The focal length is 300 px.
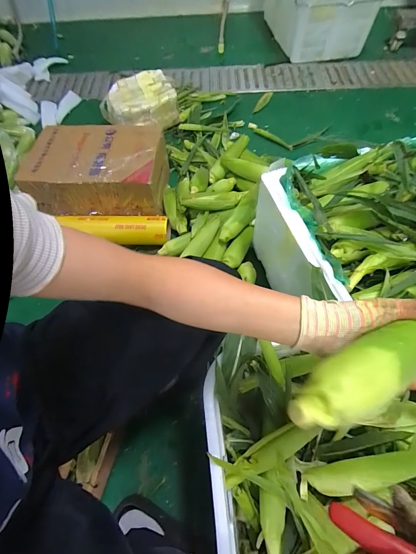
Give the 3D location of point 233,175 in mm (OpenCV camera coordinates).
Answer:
(95, -385, 1126)

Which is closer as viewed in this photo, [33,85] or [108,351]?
[108,351]

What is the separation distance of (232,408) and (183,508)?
1.091ft

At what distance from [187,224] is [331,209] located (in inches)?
19.43

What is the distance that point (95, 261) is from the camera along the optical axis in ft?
0.964

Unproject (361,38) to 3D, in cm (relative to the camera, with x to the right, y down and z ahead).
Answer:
(77.5, -120.2, 150.6)

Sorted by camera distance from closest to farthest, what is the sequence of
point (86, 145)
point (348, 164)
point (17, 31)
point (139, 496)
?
point (139, 496), point (348, 164), point (86, 145), point (17, 31)

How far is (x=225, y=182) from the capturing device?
43.89 inches

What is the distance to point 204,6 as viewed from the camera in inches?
72.41

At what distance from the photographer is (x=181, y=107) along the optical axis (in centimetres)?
142.7

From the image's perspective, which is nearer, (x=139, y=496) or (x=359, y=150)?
(x=139, y=496)

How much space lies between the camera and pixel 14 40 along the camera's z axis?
1805 millimetres

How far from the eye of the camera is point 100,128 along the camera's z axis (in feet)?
3.485

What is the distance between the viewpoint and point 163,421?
73.6 centimetres

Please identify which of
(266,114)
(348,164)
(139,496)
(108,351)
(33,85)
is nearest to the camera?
(108,351)

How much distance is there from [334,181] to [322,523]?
2.273ft

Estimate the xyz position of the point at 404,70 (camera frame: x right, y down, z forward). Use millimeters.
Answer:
(1015, -1065, 1540)

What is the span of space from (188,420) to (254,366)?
1.043 ft

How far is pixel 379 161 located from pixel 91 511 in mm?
907

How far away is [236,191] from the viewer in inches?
42.15

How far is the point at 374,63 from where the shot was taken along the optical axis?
1.532m

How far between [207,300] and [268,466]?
30.3cm

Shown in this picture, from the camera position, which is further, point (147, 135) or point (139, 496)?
point (147, 135)
